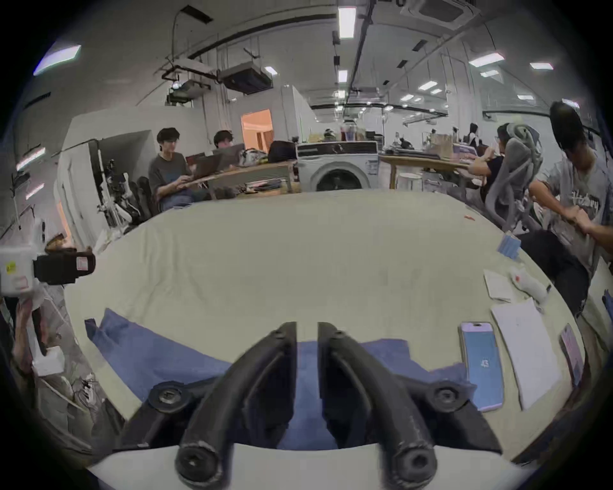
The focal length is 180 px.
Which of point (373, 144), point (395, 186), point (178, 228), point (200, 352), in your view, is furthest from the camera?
point (395, 186)

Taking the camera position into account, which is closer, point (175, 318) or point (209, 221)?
point (175, 318)

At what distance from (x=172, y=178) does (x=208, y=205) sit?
2.751 ft

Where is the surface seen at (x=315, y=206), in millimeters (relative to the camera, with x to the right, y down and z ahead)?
(39, -169, 774)

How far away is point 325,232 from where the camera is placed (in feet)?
1.75

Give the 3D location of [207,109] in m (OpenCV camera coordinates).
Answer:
(-3.258, -4.431, 4.259)

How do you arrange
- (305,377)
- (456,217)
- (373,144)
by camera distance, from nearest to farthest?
1. (305,377)
2. (456,217)
3. (373,144)

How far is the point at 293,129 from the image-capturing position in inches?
204.24

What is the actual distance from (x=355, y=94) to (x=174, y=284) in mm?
8561

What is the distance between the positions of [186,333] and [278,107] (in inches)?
257.27

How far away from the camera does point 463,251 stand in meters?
0.36

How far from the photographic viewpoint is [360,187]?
1281 mm

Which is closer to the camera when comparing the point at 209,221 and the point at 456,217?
the point at 456,217

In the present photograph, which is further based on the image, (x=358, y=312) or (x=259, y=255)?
(x=259, y=255)

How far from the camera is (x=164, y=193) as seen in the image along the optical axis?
1317 mm

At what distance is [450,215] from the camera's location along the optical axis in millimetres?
571

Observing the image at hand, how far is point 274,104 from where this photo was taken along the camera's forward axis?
472.0cm

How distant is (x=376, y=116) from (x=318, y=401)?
8.50m

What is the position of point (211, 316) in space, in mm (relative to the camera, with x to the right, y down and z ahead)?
(-173, 130, 284)

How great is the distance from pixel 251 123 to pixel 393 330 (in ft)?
22.28

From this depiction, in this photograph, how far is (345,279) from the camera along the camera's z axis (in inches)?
13.62

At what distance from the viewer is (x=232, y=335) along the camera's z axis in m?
0.25

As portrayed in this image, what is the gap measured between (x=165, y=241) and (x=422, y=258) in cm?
88.6
